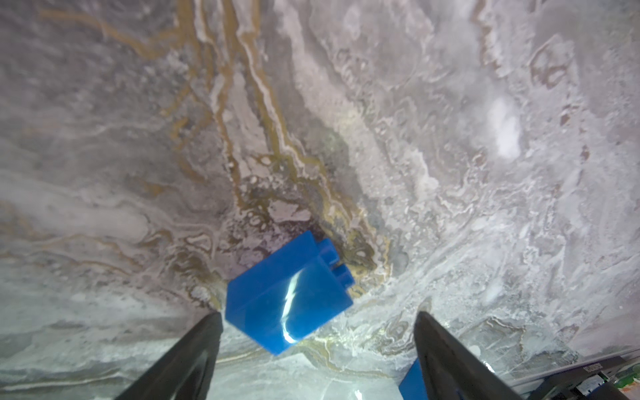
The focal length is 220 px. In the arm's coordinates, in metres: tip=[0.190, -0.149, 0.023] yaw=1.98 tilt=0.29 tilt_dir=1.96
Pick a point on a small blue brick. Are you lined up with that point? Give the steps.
Small blue brick: pixel (287, 294)
Spot straight below the gripper: (317, 323)
Error right in the image: about -0.012 m
Error up in the image: about 0.024 m
Image right, in the arm's axes = (cos(yaw), sin(yaw)) = (cos(1.98), sin(1.98)) = (-0.398, 0.917)
Image up, in the arm's axes = (-sin(yaw), cos(yaw)) = (-0.917, -0.398)
Move = error right * image right + error up * image up = -0.012 * (-0.398, 0.917) + 0.024 * (-0.917, -0.398) = (-0.017, -0.021) m
New position = tip + move = (0.190, -0.149) + (-0.017, -0.021) = (0.173, -0.170) m
Length of the move = sqrt((-0.017)^2 + (-0.021)^2) = 0.027 m
Lined up (within 0.02 m)? 0.027 >= 0.02, so no
